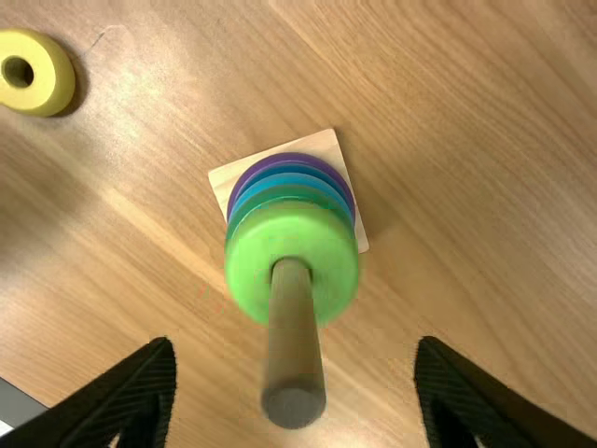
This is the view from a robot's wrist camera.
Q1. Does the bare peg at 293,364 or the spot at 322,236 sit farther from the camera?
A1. The spot at 322,236

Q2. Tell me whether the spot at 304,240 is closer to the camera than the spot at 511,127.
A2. Yes

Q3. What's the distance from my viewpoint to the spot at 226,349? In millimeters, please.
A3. Approx. 283 mm

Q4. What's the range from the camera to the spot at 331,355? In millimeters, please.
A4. Approx. 288 mm

